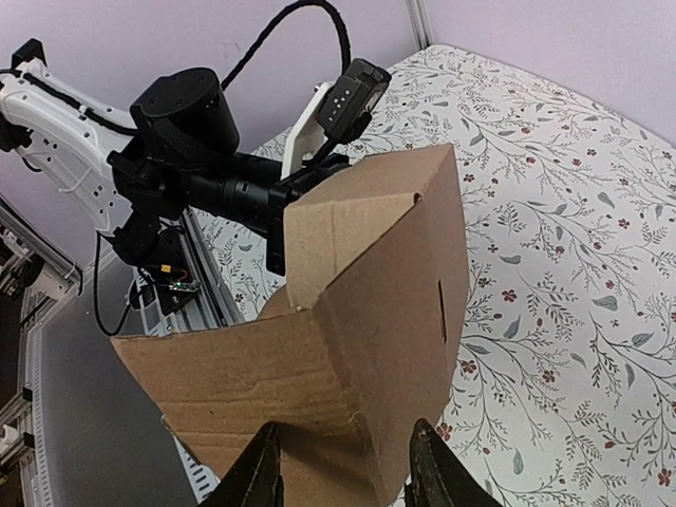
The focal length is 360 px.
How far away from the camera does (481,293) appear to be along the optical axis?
39.7cm

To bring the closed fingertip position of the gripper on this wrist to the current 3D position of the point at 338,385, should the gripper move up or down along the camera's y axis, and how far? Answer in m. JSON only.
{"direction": "up", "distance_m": 0.023}

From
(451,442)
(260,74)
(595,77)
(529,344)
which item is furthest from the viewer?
(260,74)

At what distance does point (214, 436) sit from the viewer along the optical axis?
96 millimetres

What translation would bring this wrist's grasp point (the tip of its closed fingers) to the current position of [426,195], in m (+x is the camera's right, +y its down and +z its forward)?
(0.031, -0.073, 0.036)

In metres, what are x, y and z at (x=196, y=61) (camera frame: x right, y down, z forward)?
(-0.275, -0.366, 0.593)

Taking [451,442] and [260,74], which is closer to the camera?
[451,442]

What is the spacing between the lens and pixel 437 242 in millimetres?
140

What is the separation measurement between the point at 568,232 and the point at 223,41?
0.676m

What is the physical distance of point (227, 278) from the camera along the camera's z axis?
536 mm

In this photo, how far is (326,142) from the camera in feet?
0.777

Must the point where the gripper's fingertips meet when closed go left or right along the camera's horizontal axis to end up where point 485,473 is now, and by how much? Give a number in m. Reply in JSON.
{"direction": "right", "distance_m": 0.140}

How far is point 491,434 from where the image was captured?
0.304m

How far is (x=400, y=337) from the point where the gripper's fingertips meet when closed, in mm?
34

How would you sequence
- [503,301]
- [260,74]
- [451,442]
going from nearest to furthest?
[451,442] → [503,301] → [260,74]

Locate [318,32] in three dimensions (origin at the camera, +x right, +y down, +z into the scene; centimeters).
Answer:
(-4.5, -47.4, 68.0)

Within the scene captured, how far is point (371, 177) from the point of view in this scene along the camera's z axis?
0.529ft

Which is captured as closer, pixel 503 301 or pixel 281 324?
pixel 281 324

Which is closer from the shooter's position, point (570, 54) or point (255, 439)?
point (255, 439)

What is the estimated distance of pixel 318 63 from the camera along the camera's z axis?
72.6cm

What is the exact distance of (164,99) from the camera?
208mm

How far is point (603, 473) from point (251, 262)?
531 millimetres

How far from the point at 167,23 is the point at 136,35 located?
0.060 metres

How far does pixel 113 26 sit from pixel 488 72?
0.737 metres

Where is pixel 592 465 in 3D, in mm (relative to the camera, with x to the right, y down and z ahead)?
(246, 208, 247)

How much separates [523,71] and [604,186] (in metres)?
0.351

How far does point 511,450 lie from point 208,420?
320mm
